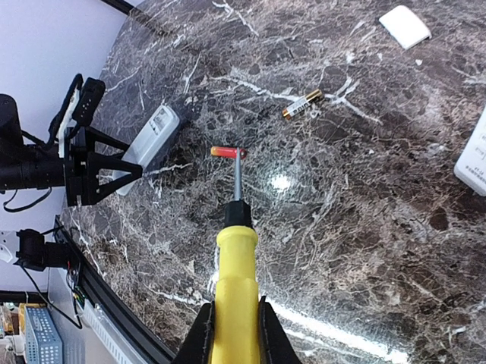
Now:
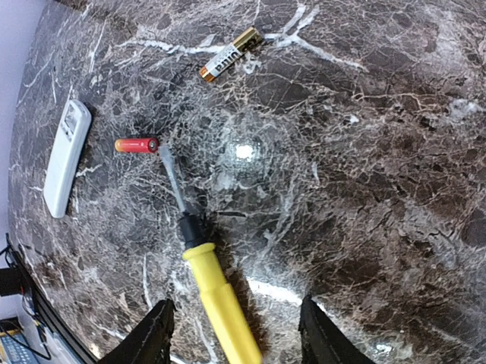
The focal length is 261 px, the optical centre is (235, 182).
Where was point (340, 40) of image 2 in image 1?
[369, 104]
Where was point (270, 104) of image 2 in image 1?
[324, 138]
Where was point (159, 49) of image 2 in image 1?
[250, 89]
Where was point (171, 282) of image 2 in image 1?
hidden
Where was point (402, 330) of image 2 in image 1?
[392, 282]
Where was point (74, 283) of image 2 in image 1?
[139, 256]
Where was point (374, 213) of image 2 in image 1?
[378, 205]
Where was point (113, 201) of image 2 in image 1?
[199, 190]
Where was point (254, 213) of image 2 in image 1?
[307, 202]
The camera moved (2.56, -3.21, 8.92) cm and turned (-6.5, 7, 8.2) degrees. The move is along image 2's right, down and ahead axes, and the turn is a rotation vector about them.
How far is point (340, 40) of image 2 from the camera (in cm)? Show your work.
Match in image 1: (369, 104)
Lens distortion: too large to triangulate
Depth ≈ 11.3 cm
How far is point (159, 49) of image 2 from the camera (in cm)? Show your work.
Match in image 1: (250, 89)
Lens distortion: too large to triangulate
Depth ≈ 18.2 cm
